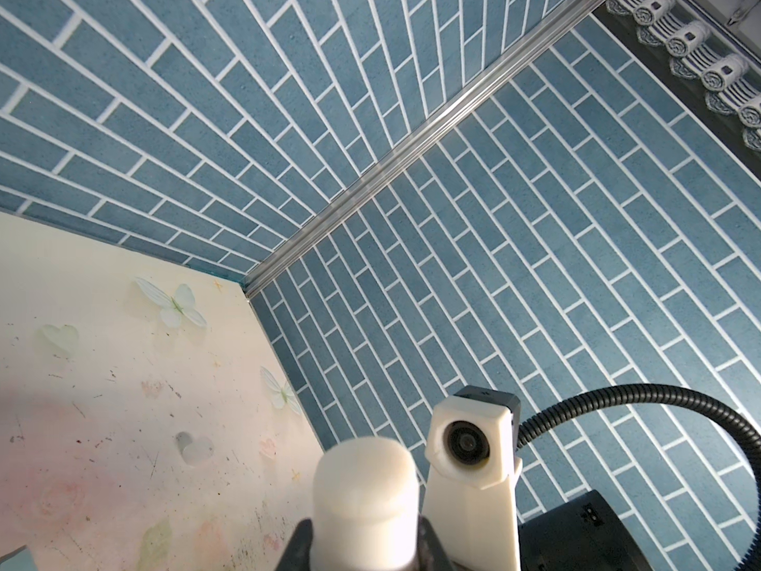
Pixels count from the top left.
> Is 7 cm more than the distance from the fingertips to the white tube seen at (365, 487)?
Yes
